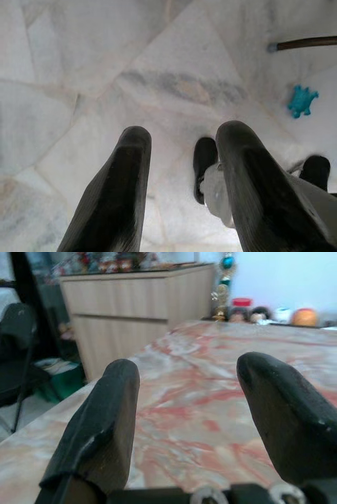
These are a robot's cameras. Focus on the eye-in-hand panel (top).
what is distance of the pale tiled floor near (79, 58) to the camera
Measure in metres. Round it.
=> about 0.67 m
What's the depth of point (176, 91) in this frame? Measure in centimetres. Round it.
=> about 65 cm
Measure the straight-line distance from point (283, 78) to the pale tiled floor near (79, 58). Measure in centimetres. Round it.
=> about 62 cm
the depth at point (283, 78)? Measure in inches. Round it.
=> about 24 in
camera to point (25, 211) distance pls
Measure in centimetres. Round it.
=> about 69 cm
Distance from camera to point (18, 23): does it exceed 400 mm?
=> yes
